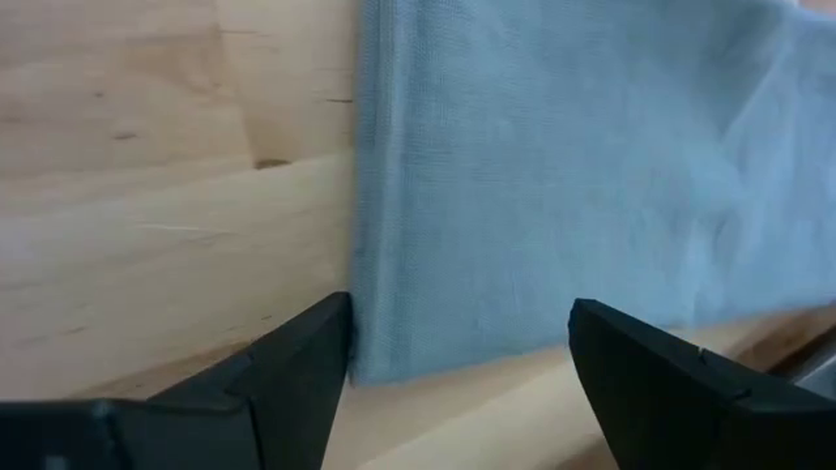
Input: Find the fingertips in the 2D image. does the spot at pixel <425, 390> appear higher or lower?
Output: In the 2D image, the spot at pixel <425, 390> appears lower than the fingertips.
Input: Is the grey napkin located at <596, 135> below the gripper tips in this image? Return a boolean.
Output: False.
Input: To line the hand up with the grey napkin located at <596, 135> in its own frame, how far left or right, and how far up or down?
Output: It's 0.044 m right and 0.041 m up.
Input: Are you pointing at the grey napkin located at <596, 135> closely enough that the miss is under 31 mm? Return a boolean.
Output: false
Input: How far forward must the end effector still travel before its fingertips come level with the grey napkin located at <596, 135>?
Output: Around 0.039 m forward.
